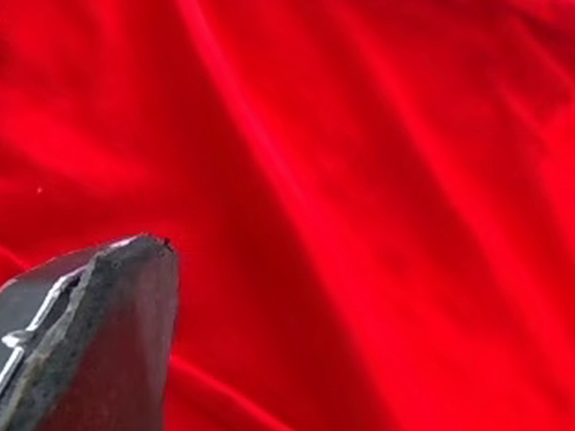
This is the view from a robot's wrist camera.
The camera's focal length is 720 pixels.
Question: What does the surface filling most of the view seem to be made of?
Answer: It looks like a soft, smooth fabric.

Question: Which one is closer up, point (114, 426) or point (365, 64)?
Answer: Point (114, 426).

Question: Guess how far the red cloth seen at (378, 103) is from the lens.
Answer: 20.3 cm.

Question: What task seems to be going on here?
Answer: Possibly handling or folding cloth

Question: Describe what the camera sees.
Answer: Bright red, softly creased material fills almost the whole view, with folds running diagonally across it. At the lower left, a dark grey, worn-looking tip pokes into the frame, probably part of the gripper.

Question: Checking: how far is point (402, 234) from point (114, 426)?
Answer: 12.0 cm.

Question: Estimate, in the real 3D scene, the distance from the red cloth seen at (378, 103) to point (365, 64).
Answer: 1.4 cm.

